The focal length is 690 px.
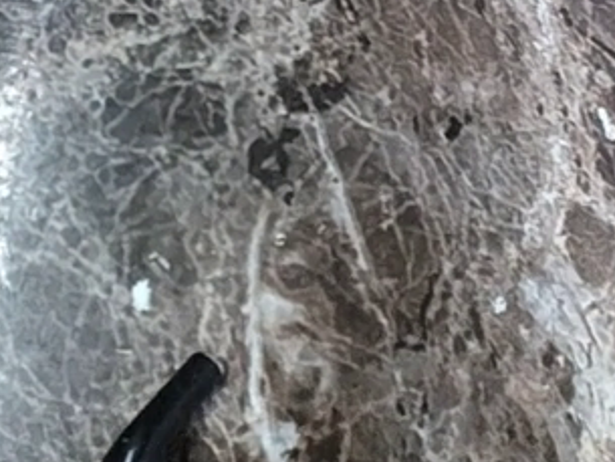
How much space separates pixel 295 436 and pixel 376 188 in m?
0.05

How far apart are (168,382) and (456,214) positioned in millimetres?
60

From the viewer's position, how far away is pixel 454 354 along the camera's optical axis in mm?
119

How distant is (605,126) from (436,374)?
0.225 feet

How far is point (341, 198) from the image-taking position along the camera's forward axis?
0.12m

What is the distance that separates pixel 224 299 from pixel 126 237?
1.9 cm

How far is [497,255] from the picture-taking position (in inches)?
5.00

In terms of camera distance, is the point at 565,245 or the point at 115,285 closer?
the point at 115,285

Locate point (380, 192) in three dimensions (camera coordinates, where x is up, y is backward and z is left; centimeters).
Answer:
(0.7, -12.5, -1.3)

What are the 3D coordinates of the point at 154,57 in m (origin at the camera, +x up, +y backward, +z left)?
(0.032, -0.124, 0.028)

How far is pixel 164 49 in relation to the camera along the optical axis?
4.92 inches

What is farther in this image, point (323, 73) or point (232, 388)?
point (323, 73)

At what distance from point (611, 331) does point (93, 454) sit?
3.83 inches

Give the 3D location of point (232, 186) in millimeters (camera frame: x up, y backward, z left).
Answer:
(8, -119, 13)

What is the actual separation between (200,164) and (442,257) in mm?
46

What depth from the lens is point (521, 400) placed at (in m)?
0.12

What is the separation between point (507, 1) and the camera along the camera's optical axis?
14.8 cm

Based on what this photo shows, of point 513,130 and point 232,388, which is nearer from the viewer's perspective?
point 232,388

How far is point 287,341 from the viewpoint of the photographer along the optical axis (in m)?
0.11

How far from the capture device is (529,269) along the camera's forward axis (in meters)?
0.13

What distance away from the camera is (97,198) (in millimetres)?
113
